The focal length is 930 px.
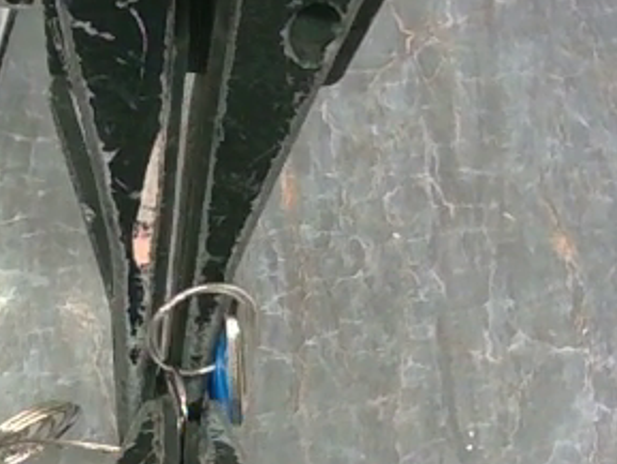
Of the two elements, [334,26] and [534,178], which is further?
[534,178]

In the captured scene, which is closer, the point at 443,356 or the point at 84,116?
the point at 84,116

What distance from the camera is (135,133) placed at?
137 millimetres

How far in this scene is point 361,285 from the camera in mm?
509

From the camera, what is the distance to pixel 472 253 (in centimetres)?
53.7

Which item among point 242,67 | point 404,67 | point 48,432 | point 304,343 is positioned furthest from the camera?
point 404,67

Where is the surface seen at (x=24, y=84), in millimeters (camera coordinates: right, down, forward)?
(-149, -77, 476)

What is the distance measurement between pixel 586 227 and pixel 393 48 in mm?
154

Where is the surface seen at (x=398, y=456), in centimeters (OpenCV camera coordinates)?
(4.6, 11.9, 48.8)

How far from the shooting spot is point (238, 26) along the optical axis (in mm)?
130

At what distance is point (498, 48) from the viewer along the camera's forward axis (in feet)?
1.908

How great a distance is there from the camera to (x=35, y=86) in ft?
1.566

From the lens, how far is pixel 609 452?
1.744 ft

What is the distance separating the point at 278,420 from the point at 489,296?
0.144 m

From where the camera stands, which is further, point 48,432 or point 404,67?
point 404,67

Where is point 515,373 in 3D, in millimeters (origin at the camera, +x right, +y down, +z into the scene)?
(113, 79, 525)

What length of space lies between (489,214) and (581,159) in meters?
0.074

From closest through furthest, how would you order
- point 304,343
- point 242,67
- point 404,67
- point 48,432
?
point 242,67
point 48,432
point 304,343
point 404,67

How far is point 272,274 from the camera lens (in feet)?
1.617

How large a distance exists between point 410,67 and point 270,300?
167mm

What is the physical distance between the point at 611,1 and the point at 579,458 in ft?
0.946

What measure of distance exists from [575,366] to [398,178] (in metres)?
0.146

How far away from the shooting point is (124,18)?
5.02 inches
